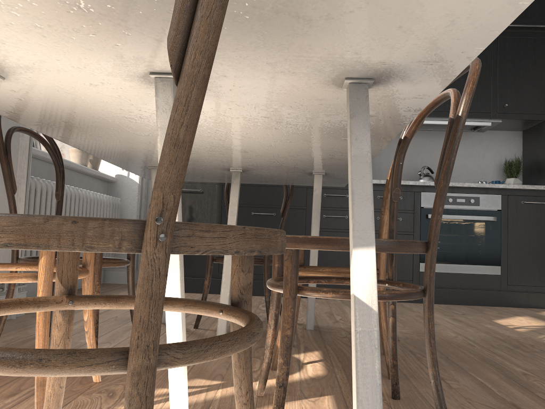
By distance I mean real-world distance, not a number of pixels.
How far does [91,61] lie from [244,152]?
862mm

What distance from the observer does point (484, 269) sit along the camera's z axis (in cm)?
367

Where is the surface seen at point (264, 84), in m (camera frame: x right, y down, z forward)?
(-0.02, -0.25, 0.95)

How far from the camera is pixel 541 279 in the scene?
3646 millimetres

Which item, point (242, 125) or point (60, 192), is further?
point (60, 192)

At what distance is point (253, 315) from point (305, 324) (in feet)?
6.52

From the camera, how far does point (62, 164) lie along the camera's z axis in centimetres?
203

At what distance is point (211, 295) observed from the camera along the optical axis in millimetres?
3601

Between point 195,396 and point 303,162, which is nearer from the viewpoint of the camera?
point 195,396

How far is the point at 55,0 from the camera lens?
0.64 m

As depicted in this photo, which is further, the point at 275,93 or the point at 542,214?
the point at 542,214

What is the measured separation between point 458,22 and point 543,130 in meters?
3.90

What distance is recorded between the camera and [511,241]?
367cm

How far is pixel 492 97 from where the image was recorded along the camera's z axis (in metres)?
3.96

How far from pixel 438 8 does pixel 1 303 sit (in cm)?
71

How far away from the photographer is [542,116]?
12.9ft

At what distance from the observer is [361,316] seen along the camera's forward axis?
0.71 meters

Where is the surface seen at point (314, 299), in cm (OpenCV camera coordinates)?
(20, 44, 231)

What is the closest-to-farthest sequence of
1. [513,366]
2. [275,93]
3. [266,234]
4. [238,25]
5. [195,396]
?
[266,234] < [238,25] < [275,93] < [195,396] < [513,366]

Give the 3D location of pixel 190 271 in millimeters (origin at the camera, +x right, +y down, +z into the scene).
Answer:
(-652, 502, 3745)

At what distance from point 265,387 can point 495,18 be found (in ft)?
3.53

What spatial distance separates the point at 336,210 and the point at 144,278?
3.41 m

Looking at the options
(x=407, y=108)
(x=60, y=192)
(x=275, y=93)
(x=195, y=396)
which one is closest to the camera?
(x=275, y=93)
